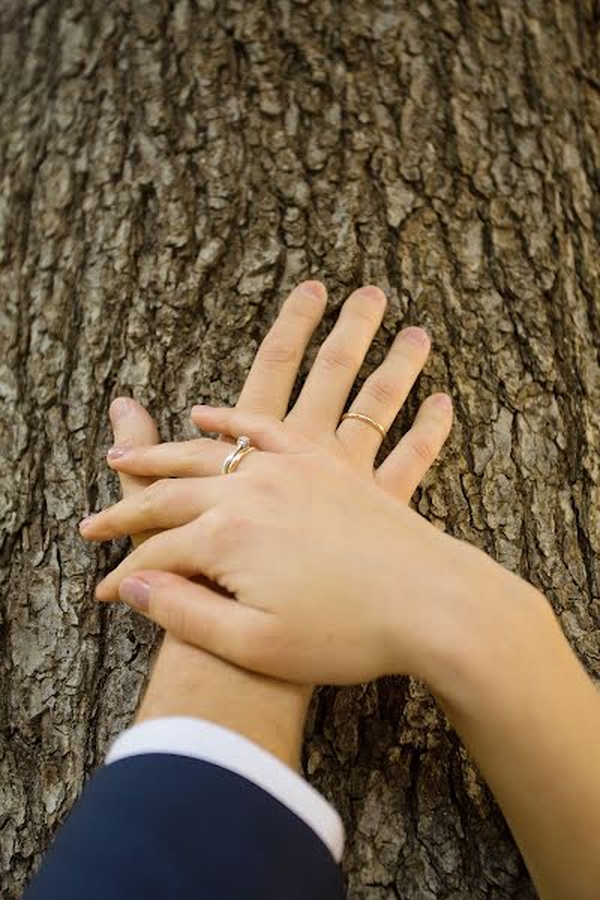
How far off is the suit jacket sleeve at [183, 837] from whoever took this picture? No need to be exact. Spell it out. Five hundred twelve millimetres
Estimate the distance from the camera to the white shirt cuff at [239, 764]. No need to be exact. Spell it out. Five hundred thirty-five millimetres
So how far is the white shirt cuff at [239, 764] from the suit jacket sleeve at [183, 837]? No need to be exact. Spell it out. Thirty-nine millimetres
